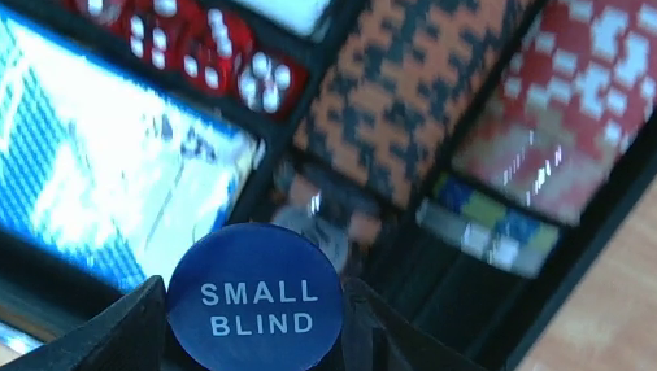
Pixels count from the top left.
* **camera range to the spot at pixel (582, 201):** 6.3 inches.
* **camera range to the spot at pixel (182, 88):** 6.8 inches.
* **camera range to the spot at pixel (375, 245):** 7.0 inches.
